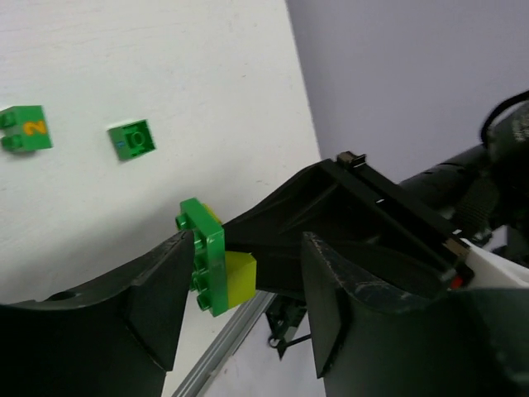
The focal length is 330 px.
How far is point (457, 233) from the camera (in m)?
0.157
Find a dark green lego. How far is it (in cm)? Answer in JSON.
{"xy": [22, 123], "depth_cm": 22.9}
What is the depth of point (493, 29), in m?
0.513
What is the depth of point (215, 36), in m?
0.436
